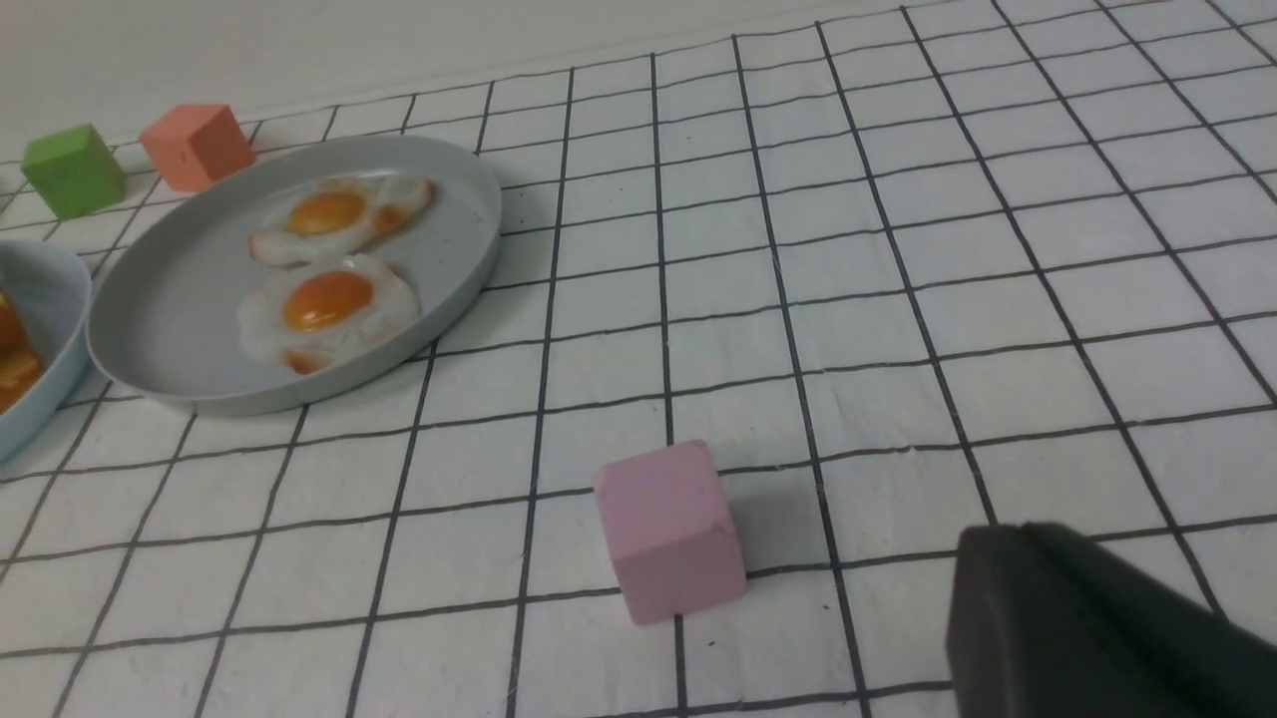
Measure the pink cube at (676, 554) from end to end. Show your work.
Real size ≈ 4.7 cm
Edges: (646, 454), (693, 610)
Size in the image = √((693 - 646)² + (610 - 454)²) = 163 px
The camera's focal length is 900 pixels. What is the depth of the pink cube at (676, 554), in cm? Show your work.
Depth = focal length · real size / size in the image = 900 · 4.7 / 163 = 26.0 cm
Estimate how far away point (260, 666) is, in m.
0.276
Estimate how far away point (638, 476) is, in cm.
25.5
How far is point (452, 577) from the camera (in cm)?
28.6
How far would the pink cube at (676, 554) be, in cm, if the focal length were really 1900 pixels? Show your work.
Depth = focal length · real size / size in the image = 1900 · 4.7 / 163 = 54.8 cm
